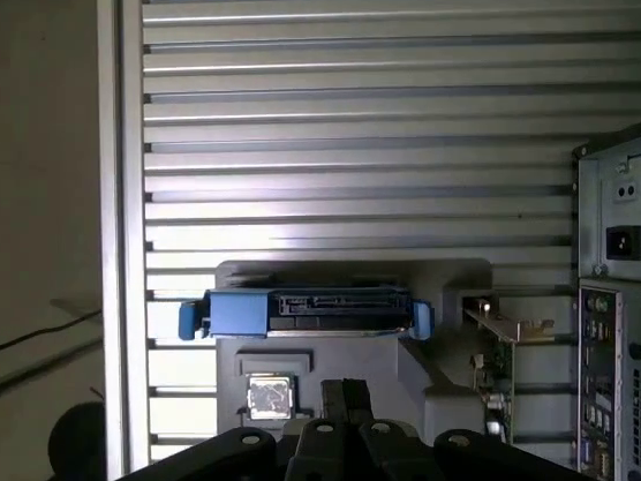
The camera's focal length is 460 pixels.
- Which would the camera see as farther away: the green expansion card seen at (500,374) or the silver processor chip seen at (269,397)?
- The silver processor chip
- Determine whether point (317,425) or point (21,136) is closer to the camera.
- Point (317,425)
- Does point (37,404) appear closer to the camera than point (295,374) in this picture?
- No
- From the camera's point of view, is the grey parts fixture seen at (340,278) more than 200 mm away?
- Yes
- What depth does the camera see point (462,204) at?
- 365 mm
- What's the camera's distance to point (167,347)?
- 366 mm
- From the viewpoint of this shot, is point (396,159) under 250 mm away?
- No
